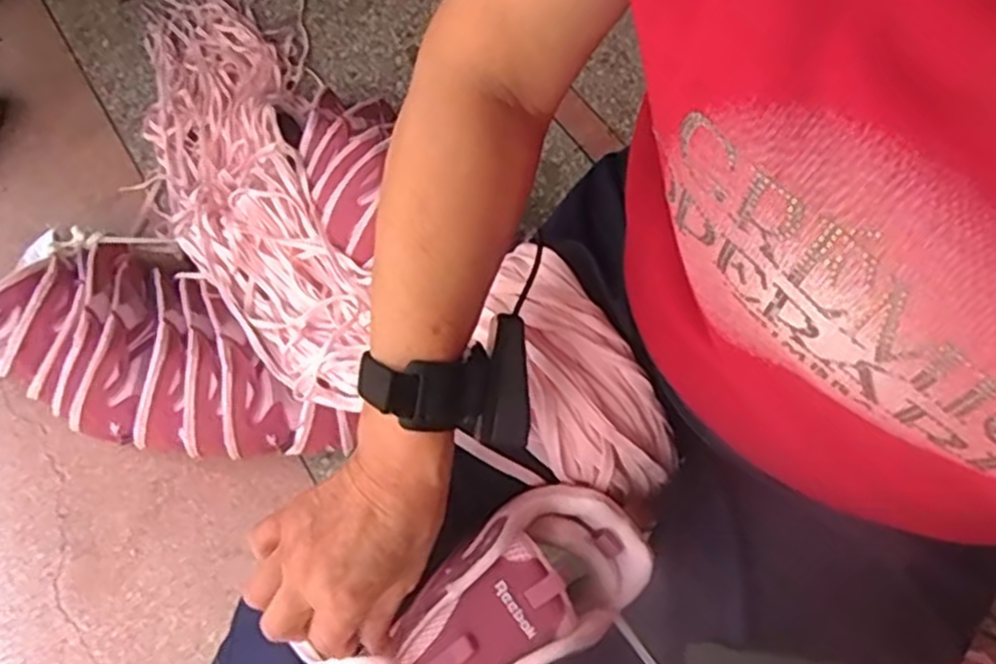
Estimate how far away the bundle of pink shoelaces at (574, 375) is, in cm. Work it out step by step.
Edge pixels: (507, 256), (637, 505)
Physical span ≈ 17.1 cm
Apparent span = √((637 - 507)² + (505 - 256)²) = 281 px
Focal length ≈ 770 px
Distance = focal length × physical span / apparent span = 770 × 17.1 / 281 = 46.9 cm
